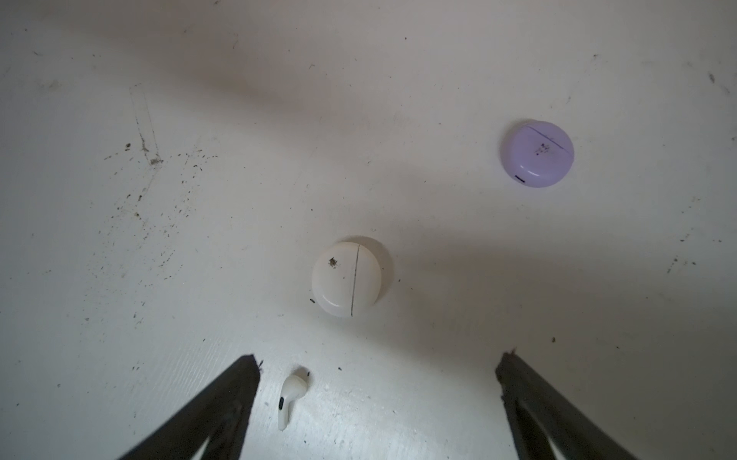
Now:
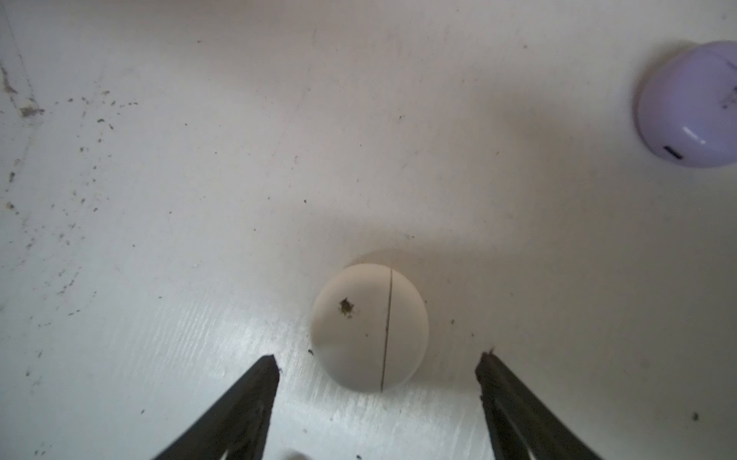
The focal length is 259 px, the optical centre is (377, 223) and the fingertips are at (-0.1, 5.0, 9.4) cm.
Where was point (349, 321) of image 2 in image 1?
[334, 270]
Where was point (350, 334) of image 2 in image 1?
[334, 278]
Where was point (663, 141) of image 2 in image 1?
[514, 172]
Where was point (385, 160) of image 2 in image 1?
[359, 186]
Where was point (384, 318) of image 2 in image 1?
[354, 268]
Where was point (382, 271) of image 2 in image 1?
[354, 245]
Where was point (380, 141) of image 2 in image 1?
[356, 175]
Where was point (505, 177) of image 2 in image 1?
[430, 195]
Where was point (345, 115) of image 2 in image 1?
[337, 161]
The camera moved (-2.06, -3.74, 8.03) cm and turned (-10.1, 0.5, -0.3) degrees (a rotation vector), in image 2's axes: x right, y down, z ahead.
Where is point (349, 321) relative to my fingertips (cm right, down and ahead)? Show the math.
Same point in image 1: (334, 270)
Lens distortion: small
Corrected for the turn = (334, 270) rotated by (10.1, -0.5, 0.3) degrees = (332, 224)
Shift in y = 224 − 321 = -97 px
Pixels from centre = 224 − 223 = 1 px
Depth = (focal length × move down − pixels from centre × move ahead) / shift = (259 × (-3.74) − 1 × 8.03) / (-97) = (-968.66 − 8.03) / (-97) = -976.69 / (-97) = 10.1 cm
Right of the camera ≈ -1.1 cm
Down from the camera ≈ 3.6 cm
From the fingertips = (right, down, depth) − fingertips = (-1.1, 3.6, 10.1) − (-0.1, 5.0, 9.4) = (-1.0, -1.4, 0.7) cm
Would closing now pinch that exact spot? maybe
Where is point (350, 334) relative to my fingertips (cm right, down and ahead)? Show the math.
Same point in image 1: (334, 278)
Lens distortion: small
Corrected for the turn = (334, 278) rotated by (10.1, -0.5, 0.3) degrees = (332, 231)
Shift in y = 231 − 334 = -103 px
Pixels from centre = 231 − 223 = 8 px
Depth = (focal length × move down − pixels from centre × move ahead) / shift = (259 × (-3.74) − 8 × 8.03) / (-103) = (-968.66 − 64.24) / (-103) = -1032.9 / (-103) = 10.0 cm
Right of the camera ≈ -1.0 cm
Down from the camera ≈ 4.0 cm
From the fingertips = (right, down, depth) − fingertips = (-1.0, 4.0, 10.0) − (-0.1, 5.0, 9.4) = (-0.9, -1.0, 0.6) cm
Would closing now pinch that exact spot? maybe
